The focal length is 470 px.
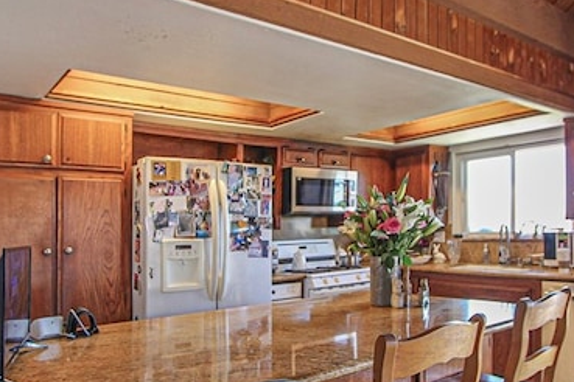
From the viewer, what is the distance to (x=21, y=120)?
324cm

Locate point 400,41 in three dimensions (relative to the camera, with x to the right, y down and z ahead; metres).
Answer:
(0.55, -0.71, 2.22)

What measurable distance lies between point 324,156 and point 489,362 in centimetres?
290

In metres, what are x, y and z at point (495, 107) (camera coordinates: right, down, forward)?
(1.76, -0.69, 3.82)

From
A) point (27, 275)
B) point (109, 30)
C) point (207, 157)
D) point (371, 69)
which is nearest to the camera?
point (27, 275)

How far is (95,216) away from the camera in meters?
3.41

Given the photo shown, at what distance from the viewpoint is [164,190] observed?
11.1ft

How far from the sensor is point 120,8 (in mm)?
1889

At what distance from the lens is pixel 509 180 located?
14.5 ft

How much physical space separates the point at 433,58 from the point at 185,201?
196cm

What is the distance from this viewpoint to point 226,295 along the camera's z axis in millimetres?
3470

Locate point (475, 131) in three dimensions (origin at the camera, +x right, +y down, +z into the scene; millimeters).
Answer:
(1732, -543, 4160)

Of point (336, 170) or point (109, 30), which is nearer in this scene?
point (109, 30)

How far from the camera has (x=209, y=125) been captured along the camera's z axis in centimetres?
402

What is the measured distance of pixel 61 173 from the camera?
3.33m

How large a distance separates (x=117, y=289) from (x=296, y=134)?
80.7 inches

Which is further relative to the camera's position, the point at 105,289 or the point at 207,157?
the point at 207,157

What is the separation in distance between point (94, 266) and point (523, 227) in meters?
3.67

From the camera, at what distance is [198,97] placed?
3.90 m

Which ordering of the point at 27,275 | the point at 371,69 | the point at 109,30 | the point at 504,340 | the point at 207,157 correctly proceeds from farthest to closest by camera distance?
the point at 207,157 → the point at 504,340 → the point at 371,69 → the point at 109,30 → the point at 27,275

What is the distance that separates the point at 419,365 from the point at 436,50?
68.5 inches

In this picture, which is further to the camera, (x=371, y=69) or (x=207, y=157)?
(x=207, y=157)

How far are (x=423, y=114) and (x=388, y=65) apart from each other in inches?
49.4
